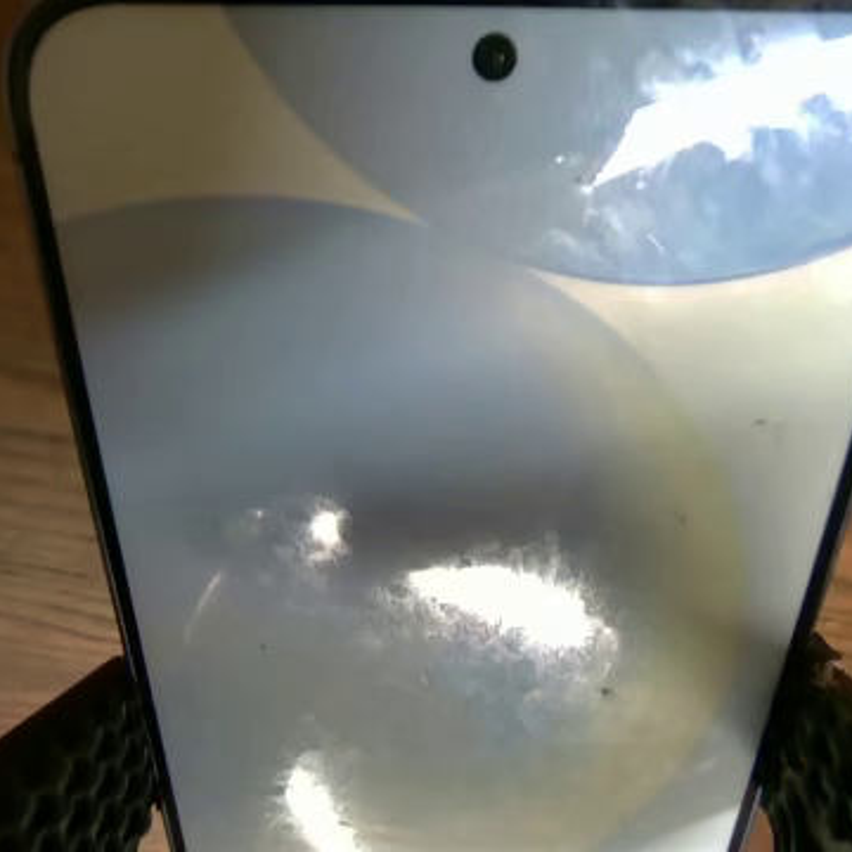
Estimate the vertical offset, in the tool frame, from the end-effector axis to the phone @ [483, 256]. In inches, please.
Move 2.2in up.
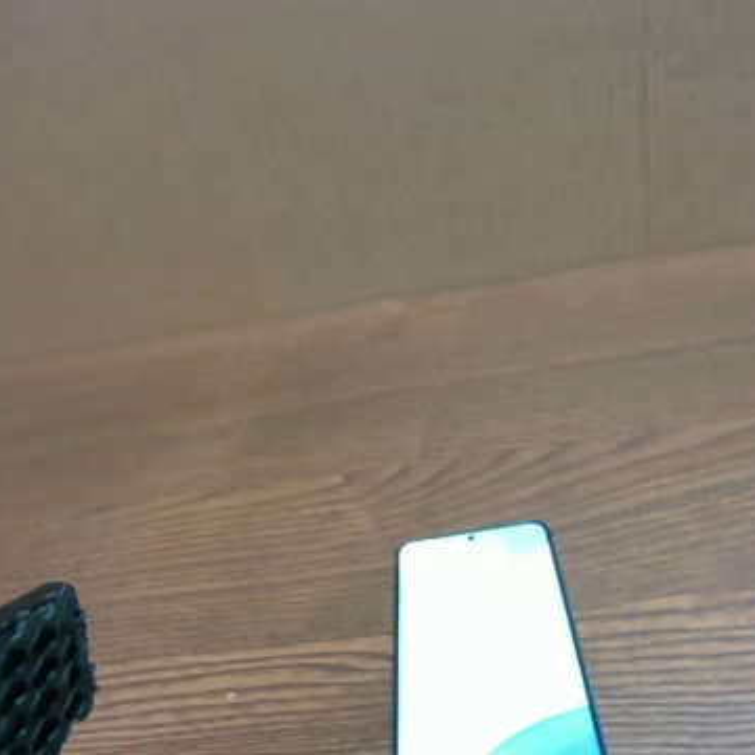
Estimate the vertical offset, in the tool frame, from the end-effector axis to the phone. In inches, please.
Move 5.8in down.
